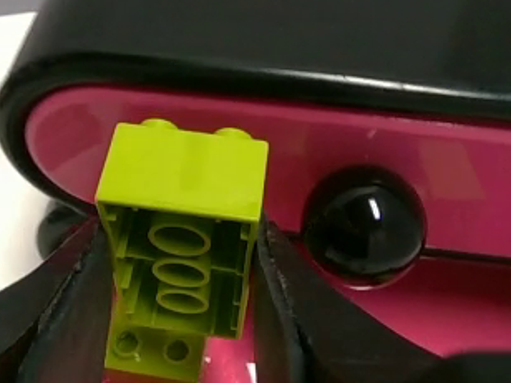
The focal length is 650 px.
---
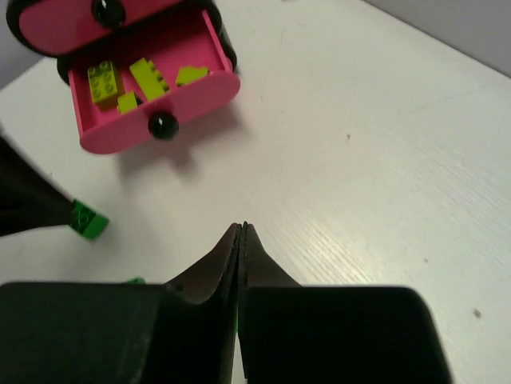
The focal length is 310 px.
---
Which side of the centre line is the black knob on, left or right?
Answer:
left
